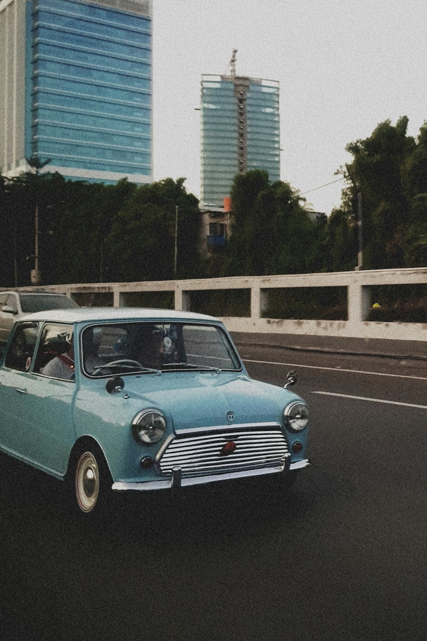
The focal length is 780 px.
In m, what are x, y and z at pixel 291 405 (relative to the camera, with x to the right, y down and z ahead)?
(0.52, 0.56, 5.19)

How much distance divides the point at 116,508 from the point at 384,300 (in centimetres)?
1327

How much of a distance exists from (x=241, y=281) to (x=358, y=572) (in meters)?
17.2

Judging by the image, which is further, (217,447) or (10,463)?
(10,463)

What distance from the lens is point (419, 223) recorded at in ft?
123

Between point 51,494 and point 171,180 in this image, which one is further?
point 171,180

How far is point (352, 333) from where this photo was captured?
17.1 meters

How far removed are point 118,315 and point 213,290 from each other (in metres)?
16.7

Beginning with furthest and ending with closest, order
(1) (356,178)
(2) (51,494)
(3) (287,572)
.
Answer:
1. (1) (356,178)
2. (2) (51,494)
3. (3) (287,572)

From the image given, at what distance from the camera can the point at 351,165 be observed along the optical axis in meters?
43.3

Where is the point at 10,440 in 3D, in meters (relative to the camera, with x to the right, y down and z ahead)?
(-1.58, 0.93, 6.05)

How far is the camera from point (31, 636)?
3.28 metres

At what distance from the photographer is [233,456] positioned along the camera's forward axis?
4.85 metres

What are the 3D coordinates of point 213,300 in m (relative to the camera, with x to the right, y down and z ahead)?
(-0.01, -0.58, 22.44)

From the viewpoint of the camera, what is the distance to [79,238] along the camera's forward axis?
66562 millimetres

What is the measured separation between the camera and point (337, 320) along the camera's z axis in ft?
57.9

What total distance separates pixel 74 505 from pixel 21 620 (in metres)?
1.59

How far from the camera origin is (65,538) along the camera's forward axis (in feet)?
15.1

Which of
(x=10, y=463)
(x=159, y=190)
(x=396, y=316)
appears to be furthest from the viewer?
(x=159, y=190)

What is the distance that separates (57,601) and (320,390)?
8.00 m

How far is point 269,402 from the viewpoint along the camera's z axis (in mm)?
5129

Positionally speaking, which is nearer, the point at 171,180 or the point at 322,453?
the point at 322,453

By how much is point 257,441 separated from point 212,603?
59.0 inches
